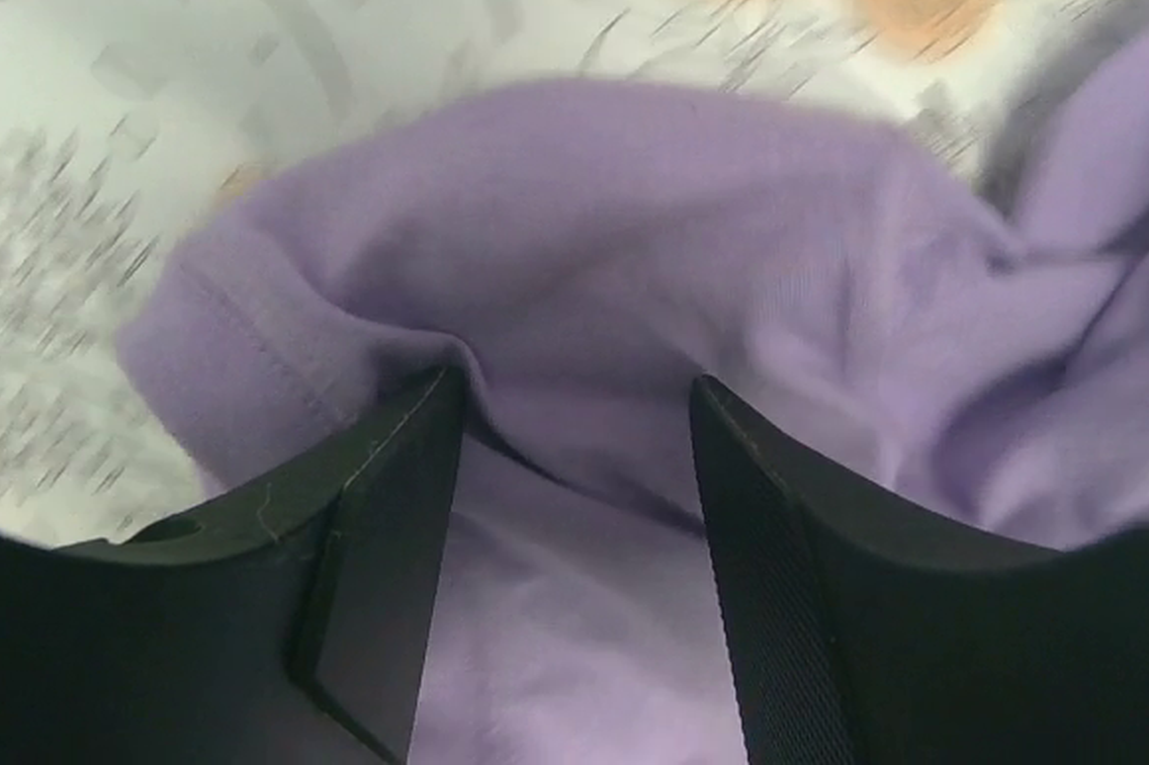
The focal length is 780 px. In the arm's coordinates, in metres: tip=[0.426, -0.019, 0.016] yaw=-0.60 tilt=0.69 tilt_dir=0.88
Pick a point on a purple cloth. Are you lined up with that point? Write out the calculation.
Purple cloth: pixel (584, 242)
Where the gripper would land, going straight down: (567, 388)
Error right in the picture ≈ 0.002 m
Error up in the picture ≈ 0.028 m
Picture right, in the arm's axes = (cos(yaw), sin(yaw)) = (cos(-0.60), sin(-0.60)) = (0.825, -0.565)
Picture up, in the arm's axes = (-sin(yaw), cos(yaw)) = (0.565, 0.825)
Move = error right × picture right + error up × picture up = 0.002 × (0.825, -0.565) + 0.028 × (0.565, 0.825) = (0.017, 0.022) m
New position = tip + move = (0.426, -0.019) + (0.017, 0.022) = (0.443, 0.003) m
Distance to move = √(0.017² + 0.022²) = 0.028 m
Lined up (within 0.02 m)? 0.028 ≥ 0.02, so no
